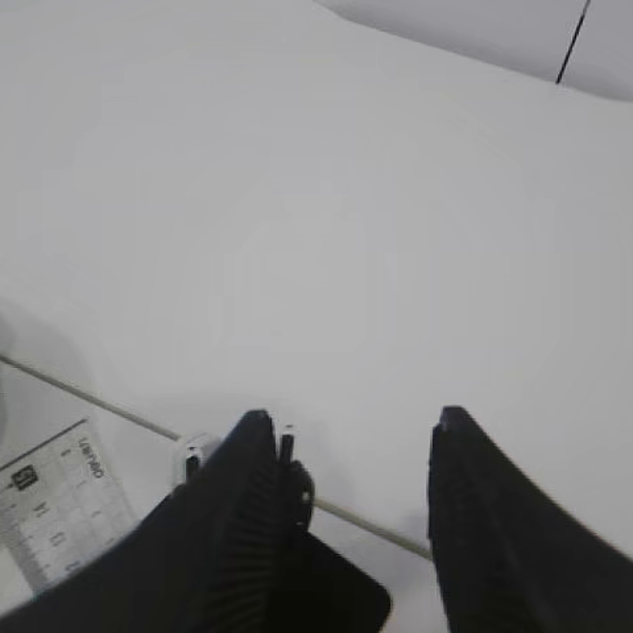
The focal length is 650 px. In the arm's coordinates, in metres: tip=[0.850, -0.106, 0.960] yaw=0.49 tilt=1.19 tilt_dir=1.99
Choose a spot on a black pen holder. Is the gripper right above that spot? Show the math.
Black pen holder: at (330, 595)
Where the gripper would land: (292, 607)
Error right in the picture: about 0.010 m
Error up in the picture: about 0.002 m
Picture right, in the arm's axes = (cos(yaw), sin(yaw)) = (cos(0.49), sin(0.49)) = (0.882, 0.471)
Picture up, in the arm's axes = (-sin(yaw), cos(yaw)) = (-0.471, 0.882)
Move = error right * picture right + error up * picture up = 0.010 * (0.882, 0.471) + 0.002 * (-0.471, 0.882) = (0.008, 0.006) m
Target = tip + move = (0.850, -0.106) + (0.008, 0.006) = (0.858, -0.100) m
Length of the move = sqrt(0.008^2 + 0.006^2) = 0.010 m
Lined up (within 0.02 m)? 0.010 < 0.02, so yes
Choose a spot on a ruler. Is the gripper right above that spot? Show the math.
Ruler: at (58, 516)
Where the gripper would land: (292, 607)
Error right in the picture: about -0.064 m
Error up in the picture: about 0.010 m
Picture right, in the arm's axes = (cos(yaw), sin(yaw)) = (cos(0.49), sin(0.49)) = (0.882, 0.471)
Picture up, in the arm's axes = (-sin(yaw), cos(yaw)) = (-0.471, 0.882)
Move = error right * picture right + error up * picture up = -0.064 * (0.882, 0.471) + 0.010 * (-0.471, 0.882) = (-0.061, -0.021) m
Target = tip + move = (0.850, -0.106) + (-0.061, -0.021) = (0.789, -0.127) m
Length of the move = sqrt((-0.061)^2 + (-0.021)^2) = 0.065 m
Lined up (within 0.02 m)? 0.065 >= 0.02, so no
